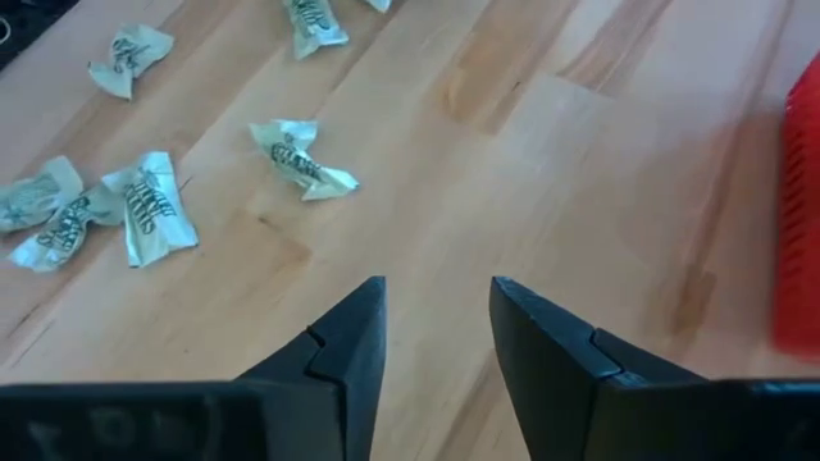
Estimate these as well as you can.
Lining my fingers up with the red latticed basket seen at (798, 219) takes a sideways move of 14.1 cm to the right.
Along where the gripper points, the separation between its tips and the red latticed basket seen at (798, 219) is 5.6 cm.
